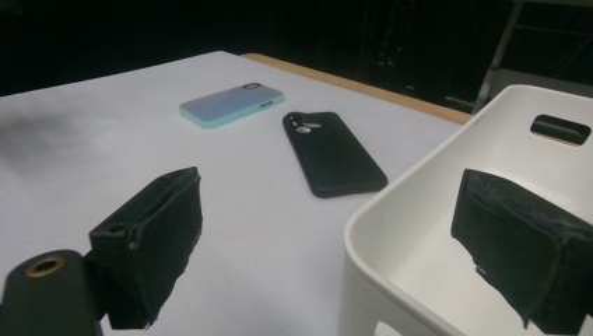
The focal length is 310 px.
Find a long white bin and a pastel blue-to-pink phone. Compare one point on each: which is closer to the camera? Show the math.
Long white bin: at (421, 242), depth ≈ 23.5 cm
Pastel blue-to-pink phone: at (231, 105), depth ≈ 42.6 cm
Comparison: 23.5 < 42.6
Closer to the camera: long white bin
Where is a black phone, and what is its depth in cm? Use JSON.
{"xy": [333, 156], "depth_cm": 32.6}
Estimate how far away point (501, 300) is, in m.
0.200
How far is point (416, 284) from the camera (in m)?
0.209
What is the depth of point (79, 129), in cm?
37.8
